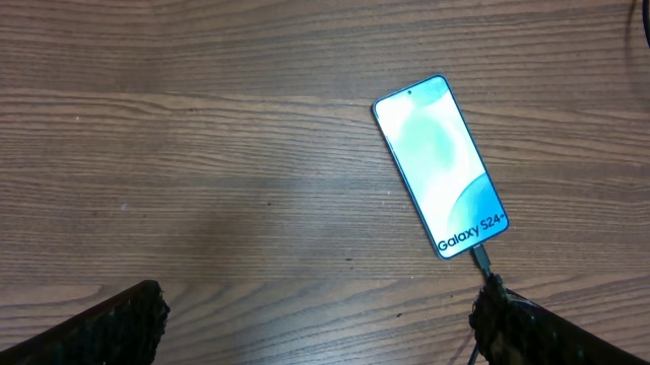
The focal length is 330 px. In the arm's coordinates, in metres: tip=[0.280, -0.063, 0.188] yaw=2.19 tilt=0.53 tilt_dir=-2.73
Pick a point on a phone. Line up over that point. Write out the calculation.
Phone: at (418, 116)
Where the gripper would land: (297, 234)
Offset right in the image: about 0.107 m
Offset up in the image: about 0.107 m
Image right, in the arm's axes = (cos(yaw), sin(yaw)) = (cos(2.19), sin(2.19)) = (-0.580, 0.814)
Image up, in the arm's axes = (-sin(yaw), cos(yaw)) = (-0.814, -0.580)
Move = offset right * image right + offset up * image up = 0.107 * (-0.580, 0.814) + 0.107 * (-0.814, -0.580) = (-0.149, 0.025) m
New position = tip + move = (0.280, -0.063) + (-0.149, 0.025) = (0.131, -0.038) m
Length of the move = sqrt((-0.149)^2 + 0.025^2) = 0.151 m
Lined up before moving (within 0.02 m)? 0.151 >= 0.02, so no
